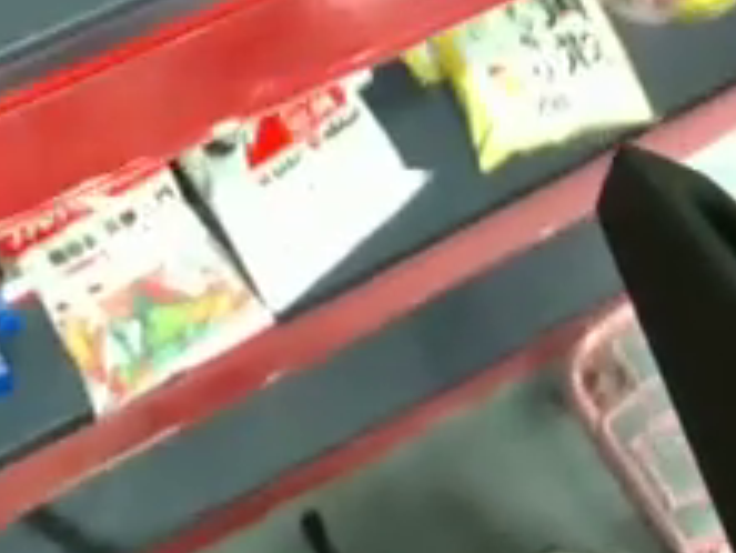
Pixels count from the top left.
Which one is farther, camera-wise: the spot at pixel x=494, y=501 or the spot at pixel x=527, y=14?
the spot at pixel x=494, y=501

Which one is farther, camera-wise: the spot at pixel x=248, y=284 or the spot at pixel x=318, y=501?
the spot at pixel x=318, y=501

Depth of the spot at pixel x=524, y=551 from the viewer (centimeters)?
118.8 centimetres

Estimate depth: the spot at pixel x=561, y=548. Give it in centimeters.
119.2 centimetres

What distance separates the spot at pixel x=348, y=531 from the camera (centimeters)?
114.4 centimetres

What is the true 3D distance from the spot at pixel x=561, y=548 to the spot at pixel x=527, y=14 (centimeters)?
62.0 centimetres

